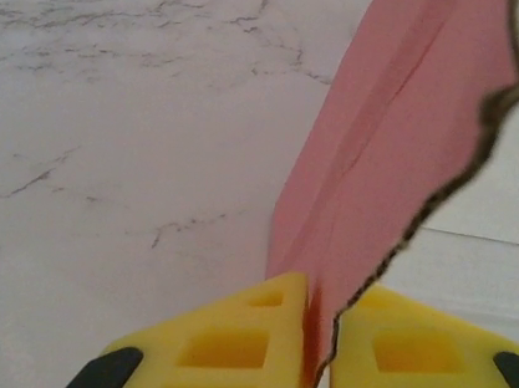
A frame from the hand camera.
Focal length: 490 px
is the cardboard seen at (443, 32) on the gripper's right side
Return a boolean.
True

